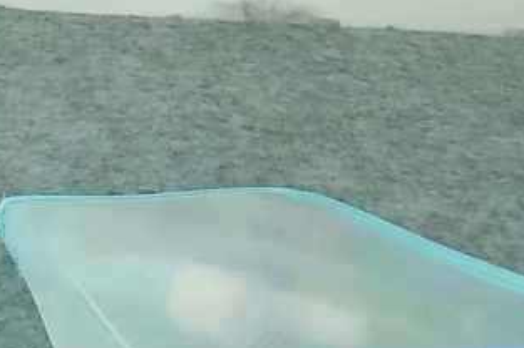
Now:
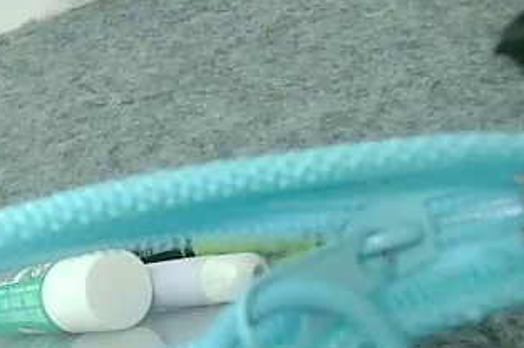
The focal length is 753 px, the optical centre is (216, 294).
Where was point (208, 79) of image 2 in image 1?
[330, 137]
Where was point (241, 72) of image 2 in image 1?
[363, 143]
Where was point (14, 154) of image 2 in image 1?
[125, 133]
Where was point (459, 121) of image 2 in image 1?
out of view
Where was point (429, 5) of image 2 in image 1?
out of view
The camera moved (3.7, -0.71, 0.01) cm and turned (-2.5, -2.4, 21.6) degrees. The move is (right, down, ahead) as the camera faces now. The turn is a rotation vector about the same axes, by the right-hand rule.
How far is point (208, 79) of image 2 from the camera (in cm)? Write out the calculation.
In image 1: (330, 137)
Lens distortion: small
Corrected for the turn = (330, 137) rotated by (2.5, 2.4, -21.6) degrees = (290, 65)
Disparity in x = 290 - 208 = 82 px
Pixels from centre = 290 - 216 = 74 px
Depth = (focal length × move right - pixels from centre × move ahead) / disparity = (753 × 3.7 - 74 × 0.01) / 82 = (2786.1 - 0.74) / 82 = 2785.36 / 82 = 34.0 cm
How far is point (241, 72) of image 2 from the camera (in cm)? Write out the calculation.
In image 1: (363, 143)
Lens distortion: small
Corrected for the turn = (363, 143) rotated by (2.5, 2.4, -21.6) degrees = (323, 58)
Disparity in x = 323 - 241 = 82 px
Pixels from centre = 323 - 216 = 107 px
Depth = (focal length × move right - pixels from centre × move ahead) / disparity = (753 × 3.7 - 107 × 0.01) / 82 = (2786.1 - 1.07) / 82 = 2785.03 / 82 = 34.0 cm
